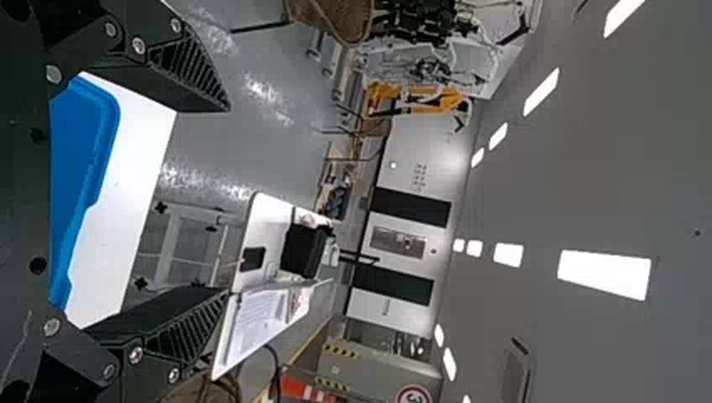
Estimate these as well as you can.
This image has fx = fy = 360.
Question: How far does the blue bin at <83, 151> lie from the point of view of this shot, in m? Reply in plain English.
Answer: Roughly 0.38 meters.

Question: Could you estimate how far the spot at pixel <257, 140> is from the camera, in m? Reply in plain English.
Answer: The spot at pixel <257, 140> sits about 2.67 meters away.

Question: which is nearer, the spot at pixel <254, 175> or the spot at pixel <494, 376>
Reply in plain English.
Answer: Should be the spot at pixel <254, 175>.

Question: Can you tell how far the spot at pixel <192, 155> is from the camera, in m? Reply in plain English.
Answer: Close to 1.95 meters.

